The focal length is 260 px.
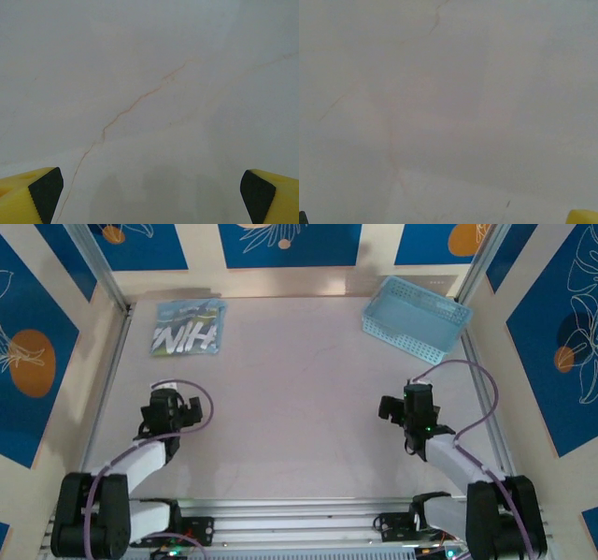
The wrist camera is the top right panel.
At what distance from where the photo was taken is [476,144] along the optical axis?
0.164m

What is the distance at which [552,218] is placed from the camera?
5.54 inches

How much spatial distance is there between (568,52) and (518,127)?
0.246 ft

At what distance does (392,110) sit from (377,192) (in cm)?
5.8

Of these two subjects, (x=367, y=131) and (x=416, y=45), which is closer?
(x=367, y=131)

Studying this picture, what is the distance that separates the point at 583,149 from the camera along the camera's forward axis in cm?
16.0

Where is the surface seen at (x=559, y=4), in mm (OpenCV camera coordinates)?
(92, -89, 223)

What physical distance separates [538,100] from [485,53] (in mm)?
54

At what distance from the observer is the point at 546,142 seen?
0.535 ft

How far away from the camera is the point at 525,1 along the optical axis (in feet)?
0.746

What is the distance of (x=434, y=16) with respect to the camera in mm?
224

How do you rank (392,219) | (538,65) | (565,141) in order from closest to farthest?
(392,219) < (565,141) < (538,65)

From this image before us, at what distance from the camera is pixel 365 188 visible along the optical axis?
0.498ft

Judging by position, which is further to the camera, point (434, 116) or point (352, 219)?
point (434, 116)

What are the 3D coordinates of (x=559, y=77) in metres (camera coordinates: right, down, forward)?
(0.078, -0.024, 0.187)

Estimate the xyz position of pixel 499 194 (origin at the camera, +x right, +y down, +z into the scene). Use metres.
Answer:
(0.029, 0.048, 0.148)

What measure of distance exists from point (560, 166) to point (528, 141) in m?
0.024

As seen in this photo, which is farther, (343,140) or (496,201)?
(343,140)

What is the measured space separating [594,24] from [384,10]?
0.569ft

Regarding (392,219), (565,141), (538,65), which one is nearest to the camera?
(392,219)

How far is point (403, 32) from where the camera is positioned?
0.712ft

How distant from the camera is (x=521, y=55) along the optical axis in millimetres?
199

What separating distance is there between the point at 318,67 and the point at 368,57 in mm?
41
